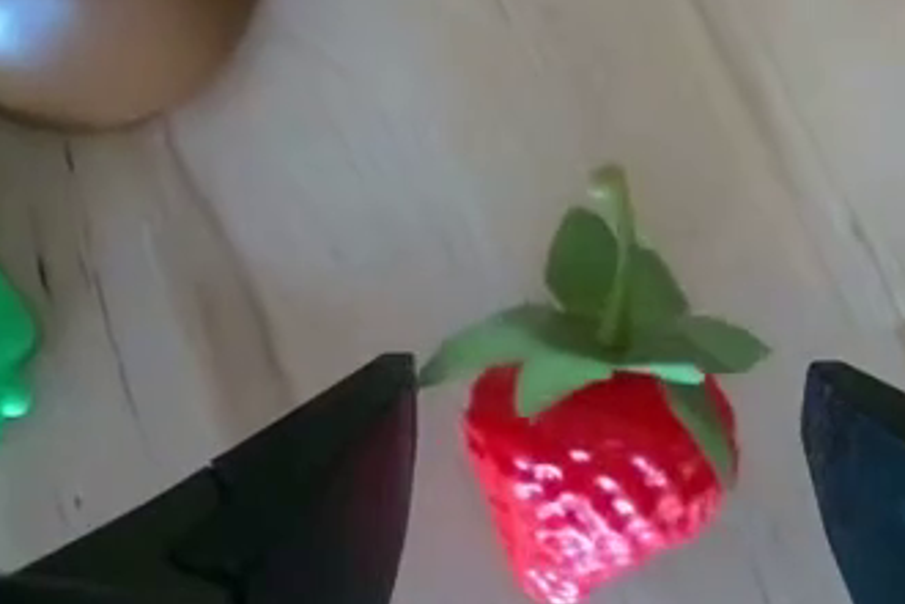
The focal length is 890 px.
The lateral shift required before the jaws line up with the red strawberry at (599, 470) is 3 millimetres left.
